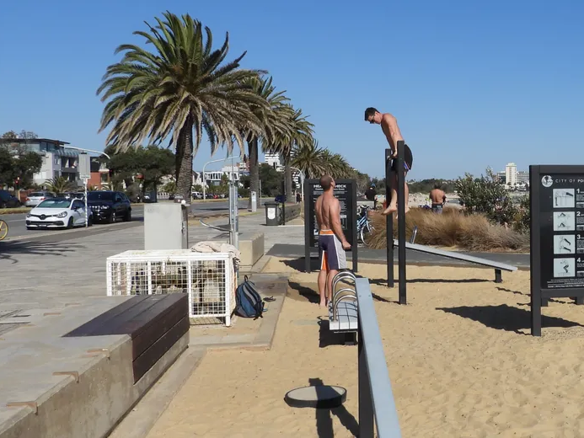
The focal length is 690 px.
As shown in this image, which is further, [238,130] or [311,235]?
[238,130]

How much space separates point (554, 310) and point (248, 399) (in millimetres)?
4871

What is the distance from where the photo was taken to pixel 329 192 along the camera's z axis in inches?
360

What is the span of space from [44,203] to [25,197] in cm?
4329

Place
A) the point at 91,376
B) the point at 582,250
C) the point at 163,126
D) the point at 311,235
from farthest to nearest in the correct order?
the point at 163,126
the point at 311,235
the point at 582,250
the point at 91,376

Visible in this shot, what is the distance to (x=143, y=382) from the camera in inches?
204

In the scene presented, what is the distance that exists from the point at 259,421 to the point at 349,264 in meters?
9.28

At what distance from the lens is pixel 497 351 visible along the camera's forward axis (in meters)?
6.59

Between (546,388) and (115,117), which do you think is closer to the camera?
(546,388)

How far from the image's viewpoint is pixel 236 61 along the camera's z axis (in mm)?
31607

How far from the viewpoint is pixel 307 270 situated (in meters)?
13.3

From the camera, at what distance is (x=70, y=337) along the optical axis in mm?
4688

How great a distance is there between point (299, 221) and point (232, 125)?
248 inches

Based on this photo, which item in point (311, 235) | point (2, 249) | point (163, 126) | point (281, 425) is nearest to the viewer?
point (281, 425)

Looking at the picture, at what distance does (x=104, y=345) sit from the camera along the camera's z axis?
14.3 feet

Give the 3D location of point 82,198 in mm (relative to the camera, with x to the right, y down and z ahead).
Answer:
(-10304, -1014, 33612)

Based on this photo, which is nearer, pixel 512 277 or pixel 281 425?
pixel 281 425

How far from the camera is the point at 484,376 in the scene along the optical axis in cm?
574

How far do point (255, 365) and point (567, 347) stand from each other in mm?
2897

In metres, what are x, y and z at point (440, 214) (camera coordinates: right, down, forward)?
(4.18, -0.13, 19.34)

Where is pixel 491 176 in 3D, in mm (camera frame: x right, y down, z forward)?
(6532, -1392, 22486)

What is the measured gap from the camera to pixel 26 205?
5930cm

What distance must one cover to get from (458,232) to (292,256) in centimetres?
498
